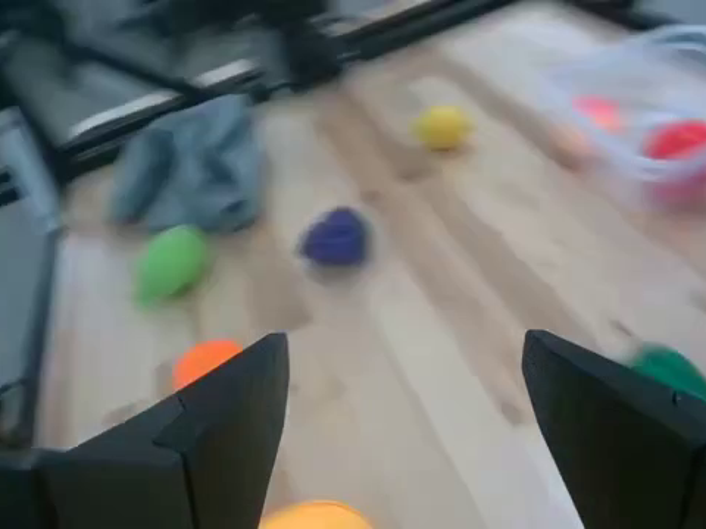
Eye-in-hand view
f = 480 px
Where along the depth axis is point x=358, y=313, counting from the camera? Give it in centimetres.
38.1 centimetres

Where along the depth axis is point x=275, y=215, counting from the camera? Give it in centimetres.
49.1 centimetres

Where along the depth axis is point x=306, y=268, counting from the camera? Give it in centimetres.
43.0 centimetres

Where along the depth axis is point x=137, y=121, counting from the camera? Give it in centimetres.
68.0 centimetres

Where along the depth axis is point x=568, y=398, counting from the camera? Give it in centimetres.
8.5 centimetres

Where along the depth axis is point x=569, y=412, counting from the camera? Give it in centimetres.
8.5 centimetres

